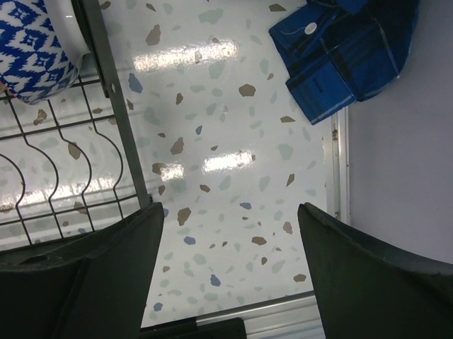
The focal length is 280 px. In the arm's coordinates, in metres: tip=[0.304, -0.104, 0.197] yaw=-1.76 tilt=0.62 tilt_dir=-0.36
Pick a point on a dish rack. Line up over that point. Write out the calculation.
Dish rack: at (88, 193)
Spot straight below the gripper: (211, 147)
Gap right in the picture ≈ -0.146 m
Gap up in the picture ≈ -0.052 m
Picture right, in the arm's axes = (cos(yaw), sin(yaw)) = (cos(-1.76), sin(-1.76)) = (-0.188, -0.982)
Picture up, in the arm's axes = (-sin(yaw), cos(yaw)) = (0.982, -0.188)
Move = gap right × picture right + gap up × picture up = -0.146 × (-0.188, -0.982) + (-0.052) × (0.982, -0.188) = (-0.024, 0.153) m
Target = tip + move = (0.304, -0.104) + (-0.024, 0.153) = (0.280, 0.049) m
Length of the move = √((-0.024)² + 0.153²) = 0.155 m
Already lined up (within 0.02 m)? 0.155 ≥ 0.02, so no
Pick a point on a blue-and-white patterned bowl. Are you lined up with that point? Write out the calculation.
Blue-and-white patterned bowl: at (37, 70)
Spot straight below the gripper: (211, 147)
Gap right in the picture ≈ -0.127 m
Gap up in the picture ≈ 0.077 m
Picture right, in the arm's axes = (cos(yaw), sin(yaw)) = (cos(-1.76), sin(-1.76)) = (-0.188, -0.982)
Picture up, in the arm's axes = (-sin(yaw), cos(yaw)) = (0.982, -0.188)
Move = gap right × picture right + gap up × picture up = -0.127 × (-0.188, -0.982) + 0.077 × (0.982, -0.188) = (0.099, 0.110) m
Target = tip + move = (0.304, -0.104) + (0.099, 0.110) = (0.403, 0.006) m
Length of the move = √(0.099² + 0.110²) = 0.148 m
Lined up (within 0.02 m)? 0.148 ≥ 0.02, so no
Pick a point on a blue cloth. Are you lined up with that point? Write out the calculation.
Blue cloth: at (342, 49)
Spot straight below the gripper: (211, 147)
Gap right in the picture ≈ 0.130 m
Gap up in the picture ≈ 0.105 m
Picture right, in the arm's axes = (cos(yaw), sin(yaw)) = (cos(-1.76), sin(-1.76)) = (-0.188, -0.982)
Picture up, in the arm's axes = (-sin(yaw), cos(yaw)) = (0.982, -0.188)
Move = gap right × picture right + gap up × picture up = 0.130 × (-0.188, -0.982) + 0.105 × (0.982, -0.188) = (0.079, -0.147) m
Target = tip + move = (0.304, -0.104) + (0.079, -0.147) = (0.383, -0.251) m
Length of the move = √(0.079² + (-0.147)²) = 0.167 m
Lined up (within 0.02 m)? 0.167 ≥ 0.02, so no
